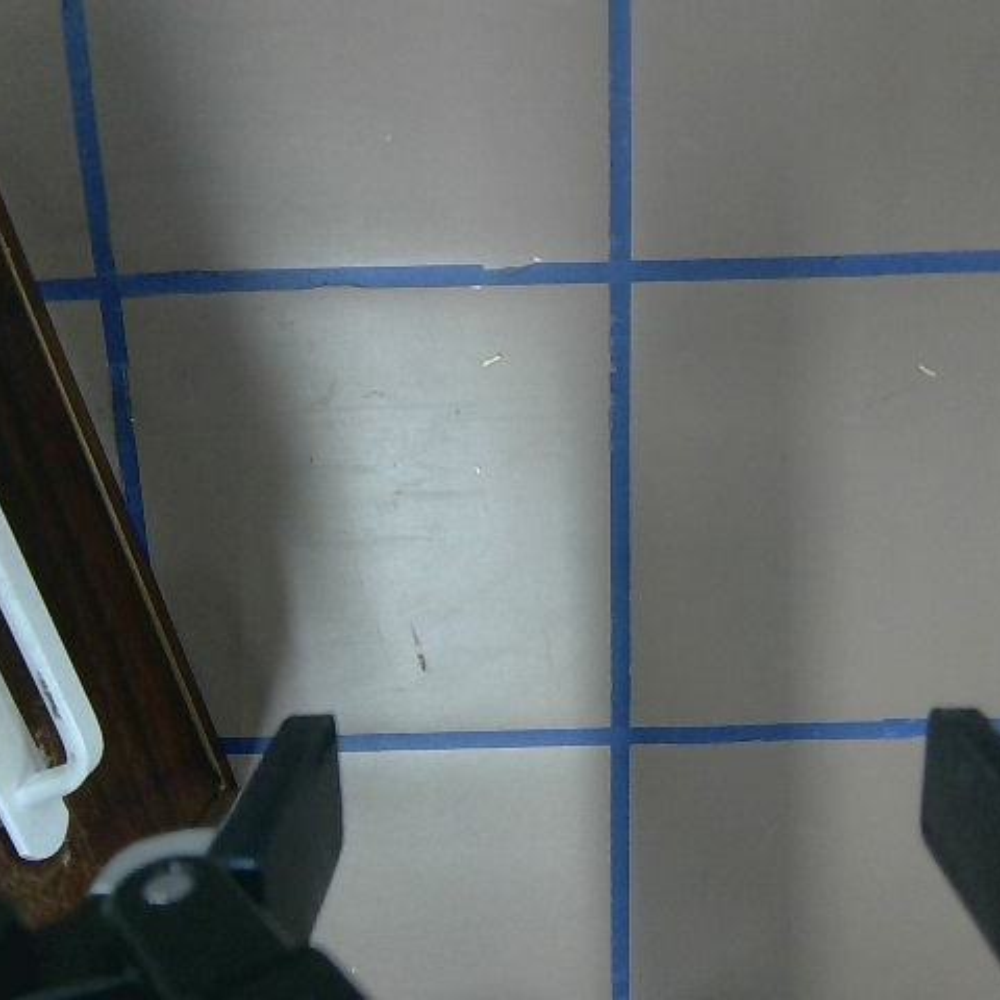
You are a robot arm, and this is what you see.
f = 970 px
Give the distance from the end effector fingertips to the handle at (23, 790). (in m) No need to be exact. 0.26
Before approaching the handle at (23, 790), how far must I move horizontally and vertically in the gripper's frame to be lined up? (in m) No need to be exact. 0.19 to the left / 0.09 down
